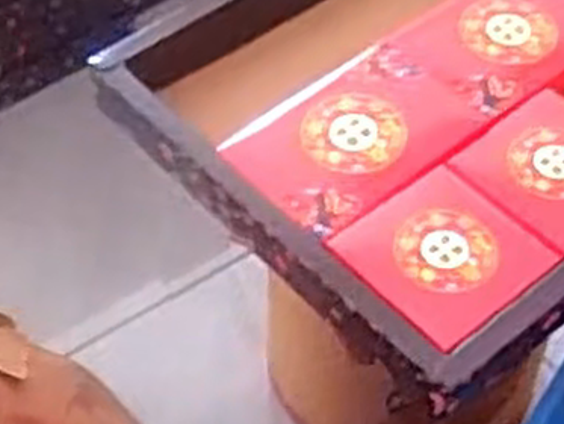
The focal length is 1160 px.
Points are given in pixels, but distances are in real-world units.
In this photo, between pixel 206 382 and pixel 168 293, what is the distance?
0.15 metres

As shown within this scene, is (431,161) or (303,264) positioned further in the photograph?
(431,161)

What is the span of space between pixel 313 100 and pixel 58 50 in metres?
0.74

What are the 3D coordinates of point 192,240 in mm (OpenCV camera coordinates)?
(-114, 36, 1492)

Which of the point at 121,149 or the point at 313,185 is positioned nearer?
the point at 313,185

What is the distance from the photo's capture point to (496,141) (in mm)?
972

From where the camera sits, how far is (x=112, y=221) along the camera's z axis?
1516 millimetres

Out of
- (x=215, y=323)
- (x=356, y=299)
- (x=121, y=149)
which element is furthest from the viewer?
(x=121, y=149)

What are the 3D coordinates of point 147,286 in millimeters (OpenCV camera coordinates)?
(-170, 95, 1472)

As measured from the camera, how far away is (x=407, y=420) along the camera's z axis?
1.16 meters

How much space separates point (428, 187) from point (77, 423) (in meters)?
0.39

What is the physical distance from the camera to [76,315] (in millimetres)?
1480

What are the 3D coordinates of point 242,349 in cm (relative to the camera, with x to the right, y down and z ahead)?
(-4.6, 16.1, 136.9)

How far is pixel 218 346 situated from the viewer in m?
1.38

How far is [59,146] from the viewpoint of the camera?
156.1cm

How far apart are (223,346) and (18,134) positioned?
16.90 inches

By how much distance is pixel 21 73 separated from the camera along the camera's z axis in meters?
1.62

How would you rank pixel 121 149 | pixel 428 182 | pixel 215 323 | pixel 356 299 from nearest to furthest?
pixel 356 299
pixel 428 182
pixel 215 323
pixel 121 149

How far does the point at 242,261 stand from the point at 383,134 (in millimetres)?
542

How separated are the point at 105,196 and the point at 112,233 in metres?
0.05

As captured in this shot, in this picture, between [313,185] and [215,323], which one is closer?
[313,185]

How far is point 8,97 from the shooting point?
162.6 cm

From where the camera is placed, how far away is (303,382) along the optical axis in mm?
1186
